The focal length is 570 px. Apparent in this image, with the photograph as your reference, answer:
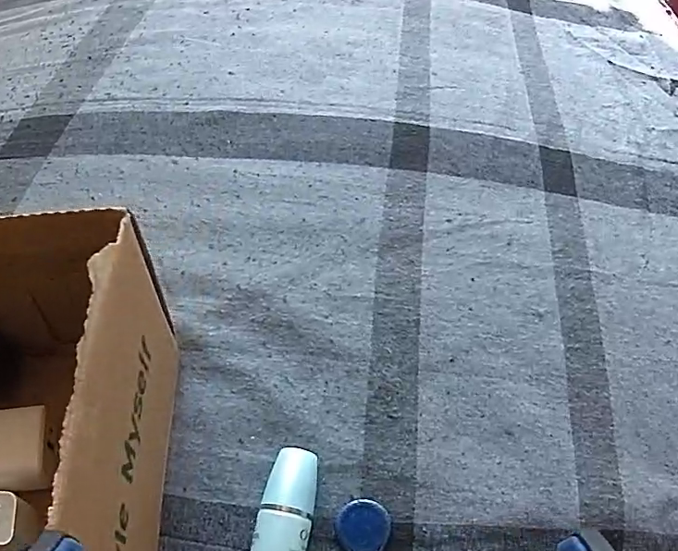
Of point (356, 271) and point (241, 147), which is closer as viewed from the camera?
point (356, 271)

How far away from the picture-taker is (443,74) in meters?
0.478

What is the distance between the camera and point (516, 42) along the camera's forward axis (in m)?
0.527

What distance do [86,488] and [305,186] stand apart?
26.3cm

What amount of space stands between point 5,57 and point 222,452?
19.74 inches

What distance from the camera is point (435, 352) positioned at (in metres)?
0.314

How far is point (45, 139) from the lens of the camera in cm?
41.8

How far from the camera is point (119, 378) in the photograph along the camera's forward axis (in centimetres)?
20.7

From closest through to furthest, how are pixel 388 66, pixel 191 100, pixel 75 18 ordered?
pixel 191 100 < pixel 388 66 < pixel 75 18

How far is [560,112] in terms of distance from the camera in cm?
45.9

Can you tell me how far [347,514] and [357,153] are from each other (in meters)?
0.253

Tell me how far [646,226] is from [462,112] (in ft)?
0.559

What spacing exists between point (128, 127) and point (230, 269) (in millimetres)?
176

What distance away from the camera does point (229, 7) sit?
21.29 inches

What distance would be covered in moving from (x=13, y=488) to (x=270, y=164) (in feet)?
0.886

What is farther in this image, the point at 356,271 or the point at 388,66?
the point at 388,66

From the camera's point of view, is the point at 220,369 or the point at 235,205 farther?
the point at 235,205

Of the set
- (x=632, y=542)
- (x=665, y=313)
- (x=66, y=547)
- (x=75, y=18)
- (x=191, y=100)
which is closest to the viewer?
(x=66, y=547)

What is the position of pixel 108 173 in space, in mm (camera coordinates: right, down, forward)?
(-167, -80, 392)

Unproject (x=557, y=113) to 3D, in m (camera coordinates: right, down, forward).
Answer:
(0.188, -0.147, 0.458)

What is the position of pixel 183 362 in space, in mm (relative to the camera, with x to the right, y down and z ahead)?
(-86, 47, 305)

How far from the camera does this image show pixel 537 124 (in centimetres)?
44.5

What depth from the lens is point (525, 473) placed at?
0.271 metres
